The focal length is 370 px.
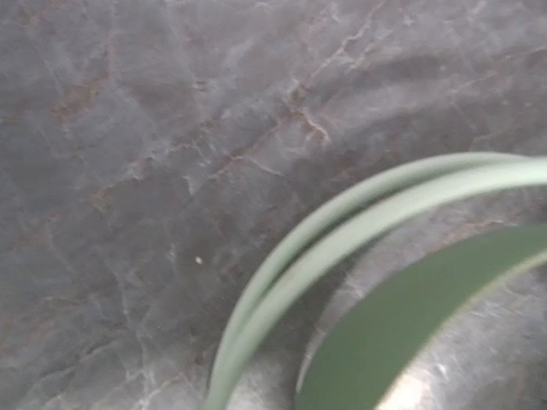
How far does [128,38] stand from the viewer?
119mm

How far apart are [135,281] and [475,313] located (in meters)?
0.124

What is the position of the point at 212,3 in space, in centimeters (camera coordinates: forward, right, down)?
(12.3, -2.0, -6.0)

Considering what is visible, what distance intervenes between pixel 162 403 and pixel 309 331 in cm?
5.5

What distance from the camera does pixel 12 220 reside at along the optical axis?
11.3 centimetres

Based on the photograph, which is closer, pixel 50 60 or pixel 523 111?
pixel 50 60

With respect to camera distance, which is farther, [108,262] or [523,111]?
[523,111]

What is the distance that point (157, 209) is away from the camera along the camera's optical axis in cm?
12.0

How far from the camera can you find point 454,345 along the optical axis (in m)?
0.136

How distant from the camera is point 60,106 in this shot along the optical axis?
4.56 inches

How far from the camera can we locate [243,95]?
124 mm

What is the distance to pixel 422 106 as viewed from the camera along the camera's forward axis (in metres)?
0.134

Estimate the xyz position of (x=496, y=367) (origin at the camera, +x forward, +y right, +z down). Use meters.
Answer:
(0.138, 0.087, 0.060)

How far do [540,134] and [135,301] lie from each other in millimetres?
159

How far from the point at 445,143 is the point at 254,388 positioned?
0.352 ft

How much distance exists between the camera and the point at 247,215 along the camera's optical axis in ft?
0.407

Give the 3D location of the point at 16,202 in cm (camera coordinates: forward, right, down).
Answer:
(11.4, -7.9, 0.0)

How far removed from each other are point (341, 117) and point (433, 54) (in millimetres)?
41

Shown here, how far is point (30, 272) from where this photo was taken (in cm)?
11.4

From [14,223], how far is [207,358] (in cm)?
7.3
